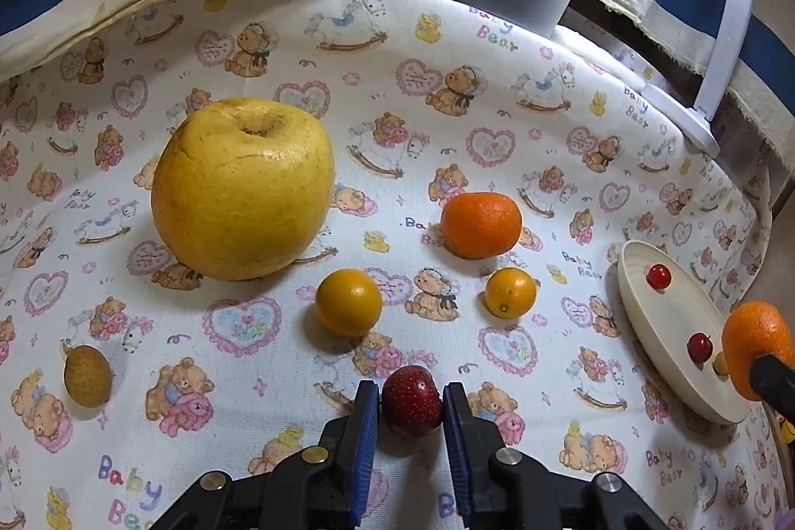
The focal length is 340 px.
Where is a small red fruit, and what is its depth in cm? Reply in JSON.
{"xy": [409, 394], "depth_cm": 11.3}
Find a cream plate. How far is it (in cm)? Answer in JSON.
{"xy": [666, 317], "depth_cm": 24.2}
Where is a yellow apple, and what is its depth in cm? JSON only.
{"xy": [244, 176], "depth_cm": 10.7}
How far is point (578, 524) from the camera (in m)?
0.062
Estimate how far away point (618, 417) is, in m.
0.160
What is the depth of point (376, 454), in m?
0.118
